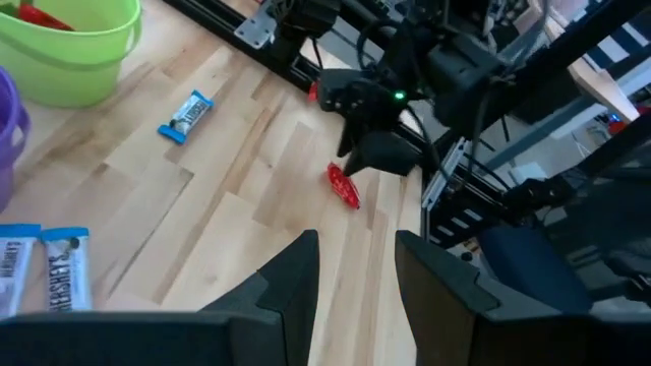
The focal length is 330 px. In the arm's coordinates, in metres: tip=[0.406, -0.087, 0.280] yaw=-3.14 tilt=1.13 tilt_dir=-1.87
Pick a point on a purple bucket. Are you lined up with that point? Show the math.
Purple bucket: at (14, 118)
Spot straight below the gripper: below the picture
Offset right in the picture: about -0.171 m
Offset up in the picture: about 0.127 m
Picture right, in the arm's axes = (cos(yaw), sin(yaw)) = (cos(-3.14), sin(-3.14)) = (-1.000, -0.002)
Picture up, in the arm's axes = (-sin(yaw), cos(yaw)) = (0.002, -1.000)
Move = offset right * picture right + offset up * picture up = -0.171 * (-1.000, -0.002) + 0.127 * (0.002, -1.000) = (0.171, -0.127) m
Target = tip + move = (0.406, -0.087) + (0.171, -0.127) = (0.577, -0.214) m
Distance to move = sqrt(0.171^2 + (-0.127)^2) = 0.213 m
Lined up (within 0.02 m)? 0.213 >= 0.02, so no
